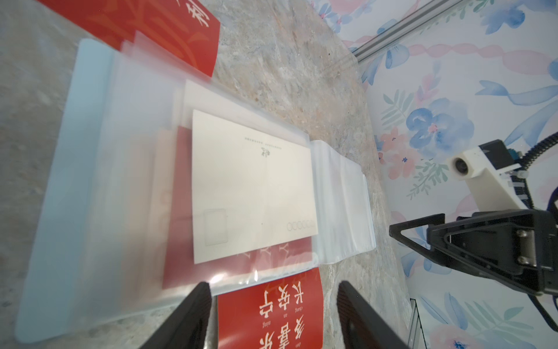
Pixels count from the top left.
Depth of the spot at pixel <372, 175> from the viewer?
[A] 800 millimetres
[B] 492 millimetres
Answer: B
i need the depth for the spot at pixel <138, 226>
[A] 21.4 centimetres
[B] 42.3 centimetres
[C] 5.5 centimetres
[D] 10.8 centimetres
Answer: D
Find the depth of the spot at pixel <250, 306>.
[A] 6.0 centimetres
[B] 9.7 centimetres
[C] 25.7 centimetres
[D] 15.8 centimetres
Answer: D
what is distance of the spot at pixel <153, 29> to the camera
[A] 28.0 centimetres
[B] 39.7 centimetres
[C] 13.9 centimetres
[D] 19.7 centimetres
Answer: C
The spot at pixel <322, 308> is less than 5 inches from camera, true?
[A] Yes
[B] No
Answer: B
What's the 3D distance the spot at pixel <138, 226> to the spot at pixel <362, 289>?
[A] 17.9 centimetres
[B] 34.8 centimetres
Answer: B
